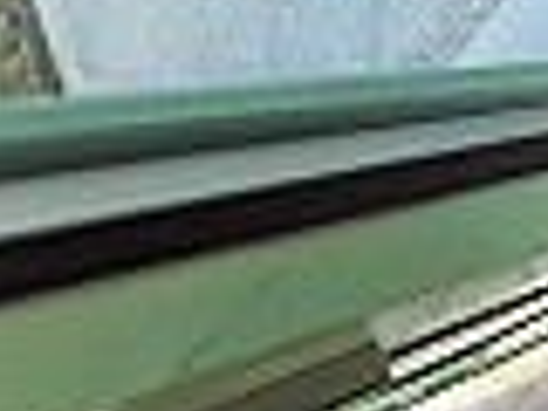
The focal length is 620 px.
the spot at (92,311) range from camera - 16 cm
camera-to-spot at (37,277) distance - 14 cm
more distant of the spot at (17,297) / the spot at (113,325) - the spot at (113,325)
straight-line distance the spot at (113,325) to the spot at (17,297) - 3 cm
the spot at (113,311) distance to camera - 16 cm
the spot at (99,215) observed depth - 15 cm
